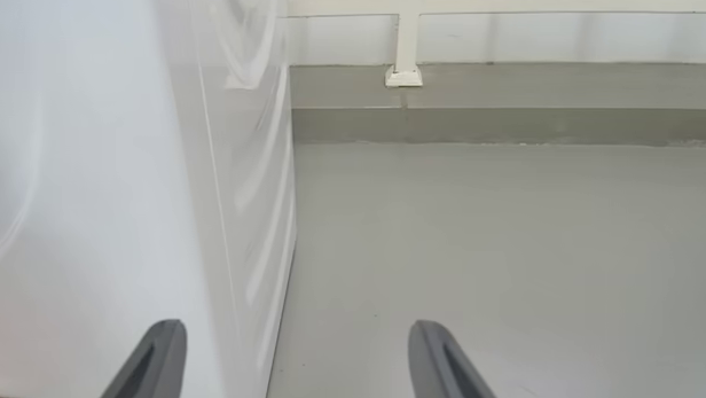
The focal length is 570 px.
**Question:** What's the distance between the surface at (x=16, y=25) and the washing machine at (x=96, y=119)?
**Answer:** Approx. 6.1 cm.

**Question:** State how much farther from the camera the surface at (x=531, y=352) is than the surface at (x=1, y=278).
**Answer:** Approx. 29.1 cm.

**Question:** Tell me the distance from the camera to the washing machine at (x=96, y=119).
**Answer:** Approx. 27.9 cm.

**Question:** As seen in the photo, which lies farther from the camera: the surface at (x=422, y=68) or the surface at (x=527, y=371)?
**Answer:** The surface at (x=422, y=68).

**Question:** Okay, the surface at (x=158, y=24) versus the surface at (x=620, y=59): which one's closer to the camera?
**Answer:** The surface at (x=158, y=24).

